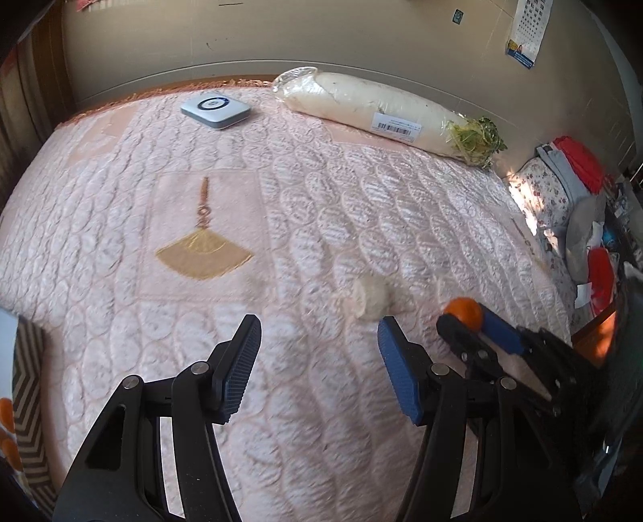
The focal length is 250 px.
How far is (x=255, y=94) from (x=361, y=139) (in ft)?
0.593

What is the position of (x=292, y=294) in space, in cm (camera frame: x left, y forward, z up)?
(1.8, 16.6, -2.1)

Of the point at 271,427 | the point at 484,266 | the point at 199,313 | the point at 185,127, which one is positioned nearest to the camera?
the point at 271,427

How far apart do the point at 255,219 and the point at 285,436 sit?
15.8 centimetres

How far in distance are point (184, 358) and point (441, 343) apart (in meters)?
0.181

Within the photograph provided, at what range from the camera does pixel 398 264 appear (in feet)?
0.635

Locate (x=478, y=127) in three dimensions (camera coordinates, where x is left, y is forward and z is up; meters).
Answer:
(-0.219, 0.248, 0.184)

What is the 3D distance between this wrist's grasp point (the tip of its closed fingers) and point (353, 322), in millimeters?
41

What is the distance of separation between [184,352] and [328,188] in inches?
7.13

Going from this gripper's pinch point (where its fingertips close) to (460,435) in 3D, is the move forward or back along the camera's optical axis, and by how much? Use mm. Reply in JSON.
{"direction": "back", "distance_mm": 85}

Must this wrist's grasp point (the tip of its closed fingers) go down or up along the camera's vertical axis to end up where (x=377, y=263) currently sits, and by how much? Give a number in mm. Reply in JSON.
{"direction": "up", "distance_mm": 34}

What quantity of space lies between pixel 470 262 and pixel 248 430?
0.235 meters

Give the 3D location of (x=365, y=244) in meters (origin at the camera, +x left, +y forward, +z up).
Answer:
(-0.038, 0.198, 0.014)

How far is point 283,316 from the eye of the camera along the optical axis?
0.516ft

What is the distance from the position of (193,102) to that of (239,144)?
118 mm

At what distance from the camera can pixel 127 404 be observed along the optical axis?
0.050 metres

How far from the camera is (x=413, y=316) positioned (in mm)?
173

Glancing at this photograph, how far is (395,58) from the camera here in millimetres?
467

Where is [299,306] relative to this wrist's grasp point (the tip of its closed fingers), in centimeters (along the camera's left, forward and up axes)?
(1.2, 3.2, 0.5)

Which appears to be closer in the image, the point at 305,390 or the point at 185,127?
the point at 305,390

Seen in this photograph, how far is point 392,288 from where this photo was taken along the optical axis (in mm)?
181

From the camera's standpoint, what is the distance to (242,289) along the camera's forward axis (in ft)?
0.529

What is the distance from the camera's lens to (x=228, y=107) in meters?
0.246

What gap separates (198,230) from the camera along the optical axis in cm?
17.7

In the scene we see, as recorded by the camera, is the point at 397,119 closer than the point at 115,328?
No

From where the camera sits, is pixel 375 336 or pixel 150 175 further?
pixel 150 175

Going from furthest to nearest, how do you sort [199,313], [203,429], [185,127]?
[185,127] > [199,313] > [203,429]
